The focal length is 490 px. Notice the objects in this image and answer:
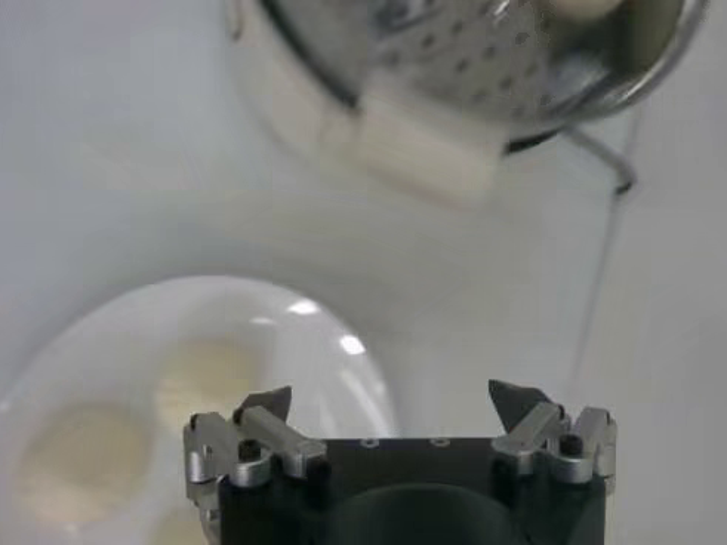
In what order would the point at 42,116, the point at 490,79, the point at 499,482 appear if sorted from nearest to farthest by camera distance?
the point at 499,482
the point at 490,79
the point at 42,116

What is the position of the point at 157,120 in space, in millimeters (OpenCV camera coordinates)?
(-165, -122, 394)

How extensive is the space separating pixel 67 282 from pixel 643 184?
1.942ft

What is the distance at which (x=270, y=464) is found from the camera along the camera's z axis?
152 millimetres

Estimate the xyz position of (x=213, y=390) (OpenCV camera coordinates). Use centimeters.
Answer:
(-12.2, 9.6, 39.8)

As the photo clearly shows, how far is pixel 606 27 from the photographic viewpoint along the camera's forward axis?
1.138ft

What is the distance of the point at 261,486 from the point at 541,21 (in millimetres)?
344

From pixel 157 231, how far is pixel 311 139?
0.470ft

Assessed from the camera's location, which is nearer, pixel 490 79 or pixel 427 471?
pixel 427 471

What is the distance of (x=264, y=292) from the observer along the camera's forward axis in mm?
396

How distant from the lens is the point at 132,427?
0.376 meters

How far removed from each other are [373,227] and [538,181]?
0.193 metres

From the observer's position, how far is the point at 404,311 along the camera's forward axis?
1.510 feet

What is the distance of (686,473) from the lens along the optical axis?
0.574 meters

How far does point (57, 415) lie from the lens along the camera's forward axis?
1.164 feet

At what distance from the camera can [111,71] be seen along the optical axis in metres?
0.384

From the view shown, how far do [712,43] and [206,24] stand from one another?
60.0 cm

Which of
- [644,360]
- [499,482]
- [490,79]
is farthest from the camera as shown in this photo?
[644,360]

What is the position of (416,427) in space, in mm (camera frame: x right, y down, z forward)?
(51, 148, 462)

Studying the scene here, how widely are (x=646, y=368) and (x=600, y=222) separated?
0.588ft

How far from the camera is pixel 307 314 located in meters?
0.411

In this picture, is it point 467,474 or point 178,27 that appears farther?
point 178,27

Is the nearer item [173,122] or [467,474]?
[467,474]
